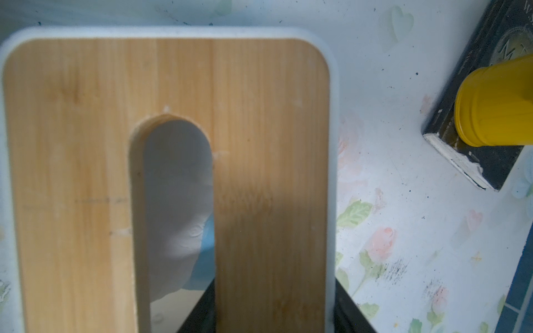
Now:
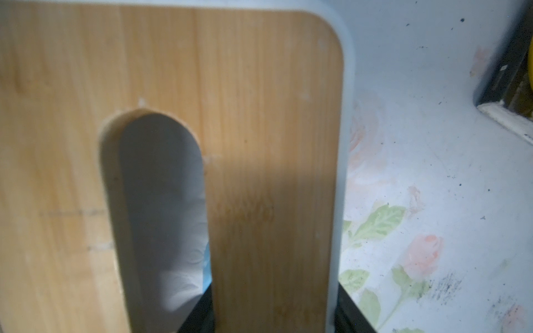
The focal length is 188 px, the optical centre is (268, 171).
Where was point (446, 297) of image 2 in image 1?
[396, 278]
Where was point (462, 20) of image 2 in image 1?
[417, 73]
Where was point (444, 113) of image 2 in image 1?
[402, 137]
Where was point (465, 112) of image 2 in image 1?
[415, 138]
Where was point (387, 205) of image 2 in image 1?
[360, 201]
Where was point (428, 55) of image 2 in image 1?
[394, 93]
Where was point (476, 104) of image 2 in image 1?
[423, 133]
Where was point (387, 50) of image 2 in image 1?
[368, 85]
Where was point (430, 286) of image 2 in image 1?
[385, 269]
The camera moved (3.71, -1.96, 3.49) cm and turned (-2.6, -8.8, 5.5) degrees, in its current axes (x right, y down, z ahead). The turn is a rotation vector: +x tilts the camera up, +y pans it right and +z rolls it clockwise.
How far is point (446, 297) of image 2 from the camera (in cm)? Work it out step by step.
In image 1: (396, 278)
Lens distortion: small, but non-square pixels can throw off triangulation
Estimated depth ≈ 20.8 cm
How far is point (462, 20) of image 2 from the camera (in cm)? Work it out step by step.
In image 1: (417, 73)
Lens distortion: small, but non-square pixels can throw off triangulation
Estimated depth ≈ 17.0 cm
